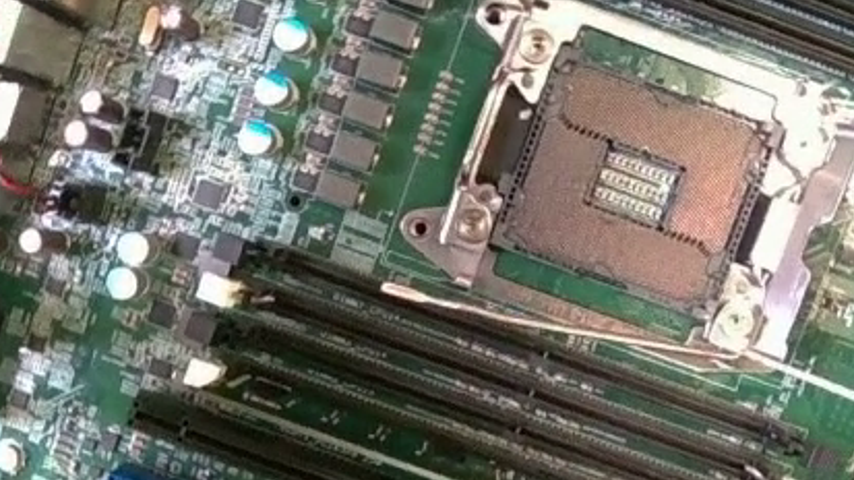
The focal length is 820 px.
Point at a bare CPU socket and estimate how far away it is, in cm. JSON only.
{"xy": [642, 183], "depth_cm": 20.4}
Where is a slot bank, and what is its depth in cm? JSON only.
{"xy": [495, 392], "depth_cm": 20.7}
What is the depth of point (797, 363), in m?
0.208
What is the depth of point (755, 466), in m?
0.203
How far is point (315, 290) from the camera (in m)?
0.206
